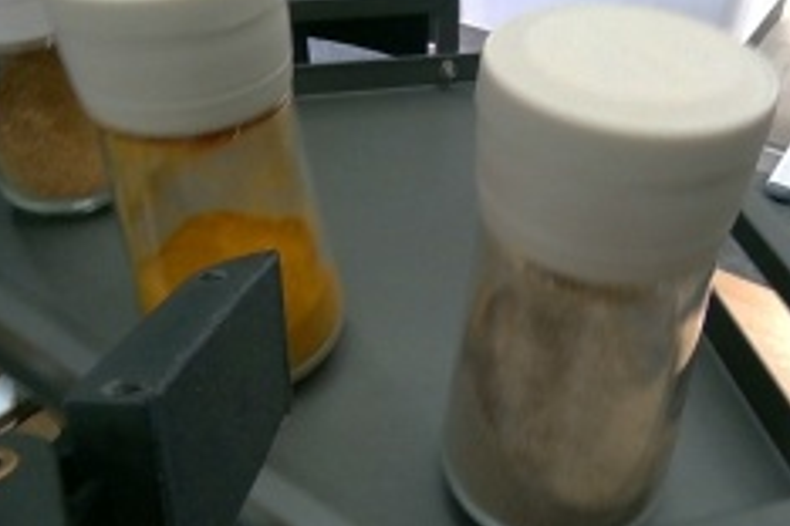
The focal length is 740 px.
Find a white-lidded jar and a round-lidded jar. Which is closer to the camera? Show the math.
White-lidded jar: pixel (622, 99), depth: about 13.1 cm
Round-lidded jar: pixel (167, 8), depth: about 15.6 cm
Comparison: 13.1 < 15.6
Closer to the camera: white-lidded jar
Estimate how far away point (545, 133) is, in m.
0.130
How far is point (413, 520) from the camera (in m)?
0.206
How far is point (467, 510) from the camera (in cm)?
20.9
